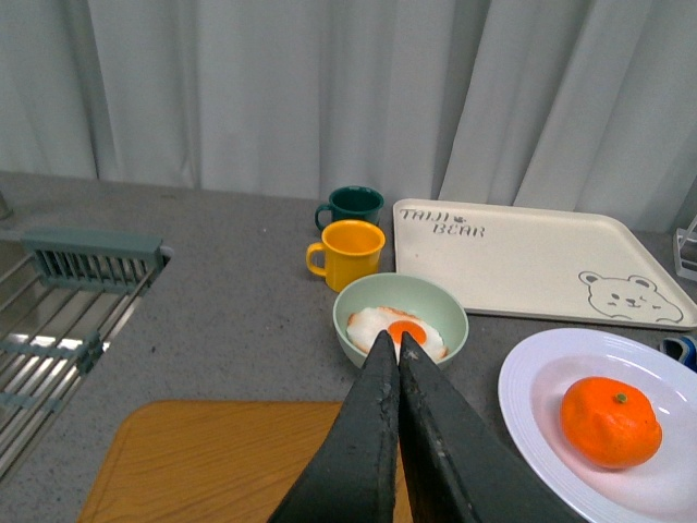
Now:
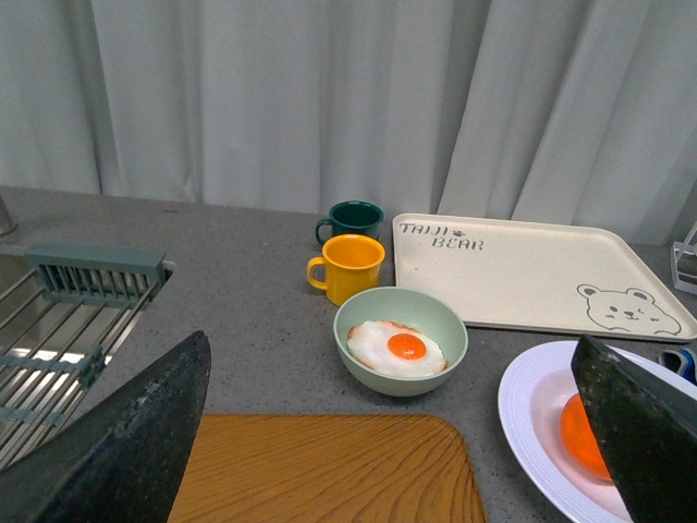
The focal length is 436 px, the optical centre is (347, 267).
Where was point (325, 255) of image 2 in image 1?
[324, 241]
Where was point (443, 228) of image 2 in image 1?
[444, 214]
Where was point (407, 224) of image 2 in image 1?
[408, 210]
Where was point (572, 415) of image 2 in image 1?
[572, 403]
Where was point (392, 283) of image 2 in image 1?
[392, 270]
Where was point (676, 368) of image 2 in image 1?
[678, 356]
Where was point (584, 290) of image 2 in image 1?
[586, 277]
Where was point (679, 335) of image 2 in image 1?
[680, 322]
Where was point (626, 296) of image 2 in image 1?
[628, 284]
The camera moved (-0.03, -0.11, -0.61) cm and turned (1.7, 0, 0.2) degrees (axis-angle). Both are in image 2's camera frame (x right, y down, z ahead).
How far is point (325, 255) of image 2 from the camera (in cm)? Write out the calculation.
Same point in image 1: (324, 241)
Lens distortion: small
With the camera's turn undone = (324, 241) rotated by (-1.7, 0, -0.2) degrees = (324, 254)
Shift in x = 324 − 325 = -1 px, too small to triangulate
Estimated depth ≈ 52.2 cm
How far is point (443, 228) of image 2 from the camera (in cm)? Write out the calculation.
Same point in image 1: (444, 214)
Lens distortion: small
With the camera's turn undone = (444, 214) rotated by (-1.7, 0, -0.2) degrees = (444, 227)
Shift in x = 444 − 443 = 1 px, too small to triangulate
Estimated depth ≈ 72.7 cm
